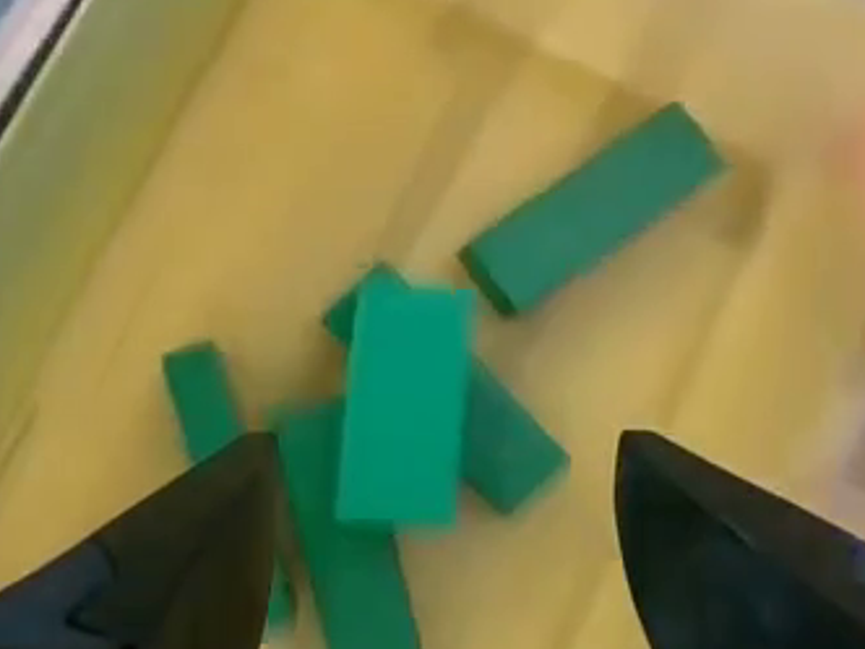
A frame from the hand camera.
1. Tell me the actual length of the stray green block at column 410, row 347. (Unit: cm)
5.8cm
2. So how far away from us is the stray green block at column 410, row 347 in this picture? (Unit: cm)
21.0cm
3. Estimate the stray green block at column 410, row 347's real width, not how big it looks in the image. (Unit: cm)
2.9cm
